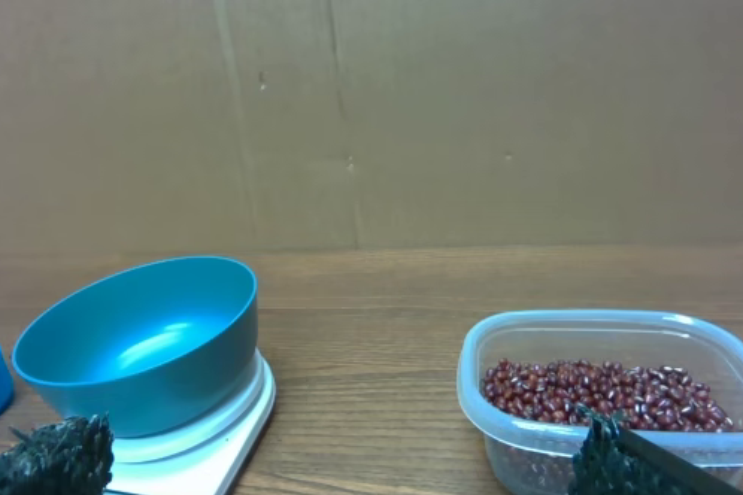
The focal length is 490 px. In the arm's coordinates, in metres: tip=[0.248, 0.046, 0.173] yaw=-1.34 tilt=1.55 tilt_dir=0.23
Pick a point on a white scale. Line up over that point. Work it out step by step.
White scale: at (199, 449)
Spot straight below the gripper: below the picture
Gap right in the picture ~ -0.121 m
Gap up in the picture ~ 0.165 m
Picture right, in the arm's axes = (cos(yaw), sin(yaw)) = (cos(-1.34), sin(-1.34)) = (0.229, -0.973)
Picture up, in the arm's axes = (-sin(yaw), cos(yaw)) = (0.973, 0.229)
Move = gap right * picture right + gap up * picture up = -0.121 * (0.229, -0.973) + 0.165 * (0.973, 0.229) = (0.133, 0.156) m
New position = tip + move = (0.248, 0.046) + (0.133, 0.156) = (0.381, 0.202) m
Distance to move = sqrt(0.133**2 + 0.156**2) = 0.205 m
Already lined up (within 0.02 m)? 0.205 >= 0.02, so no
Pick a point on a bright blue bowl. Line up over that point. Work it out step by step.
Bright blue bowl: at (142, 342)
Spot straight below the gripper: below the picture
Gap right in the picture ~ -0.196 m
Gap up in the picture ~ 0.272 m
Picture right, in the arm's axes = (cos(yaw), sin(yaw)) = (cos(-1.34), sin(-1.34)) = (0.229, -0.973)
Picture up, in the arm's axes = (-sin(yaw), cos(yaw)) = (0.973, 0.229)
Move = gap right * picture right + gap up * picture up = -0.196 * (0.229, -0.973) + 0.272 * (0.973, 0.229) = (0.220, 0.253) m
New position = tip + move = (0.248, 0.046) + (0.220, 0.253) = (0.468, 0.299) m
Distance to move = sqrt(0.220**2 + 0.253**2) = 0.335 m
Already lined up (within 0.02 m)? 0.335 >= 0.02, so no
